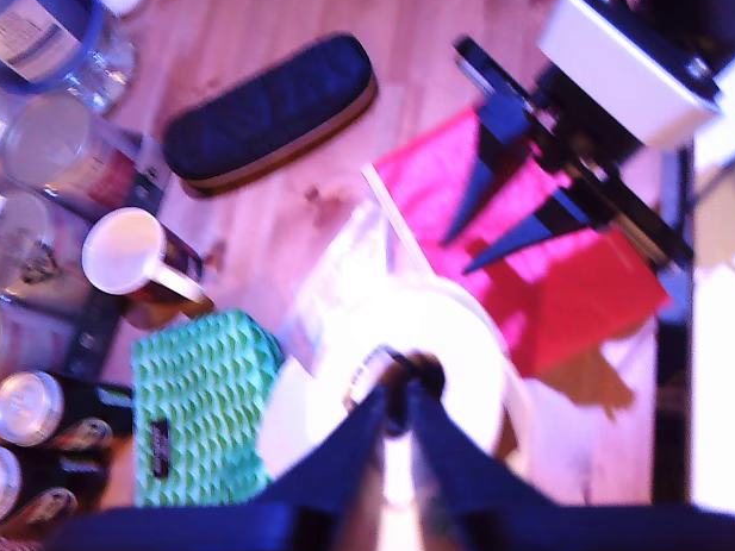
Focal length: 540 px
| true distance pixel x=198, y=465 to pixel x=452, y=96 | 43.2cm |
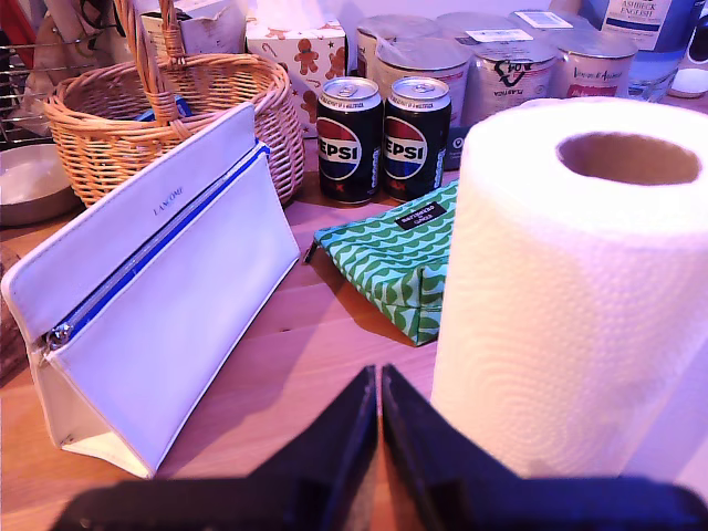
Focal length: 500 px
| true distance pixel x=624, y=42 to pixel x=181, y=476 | 60.2cm |
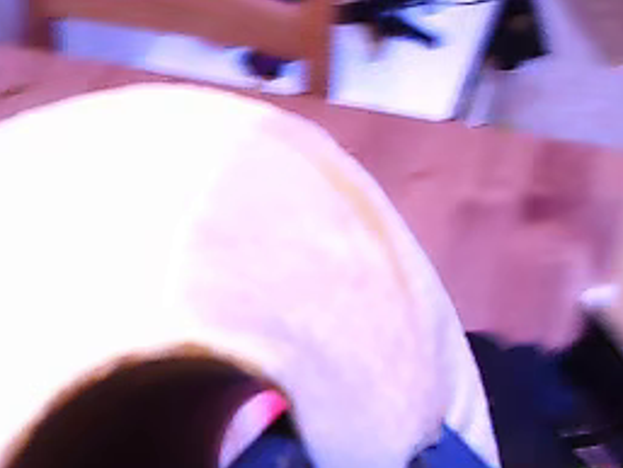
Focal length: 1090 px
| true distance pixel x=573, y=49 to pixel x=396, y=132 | 164.7cm |
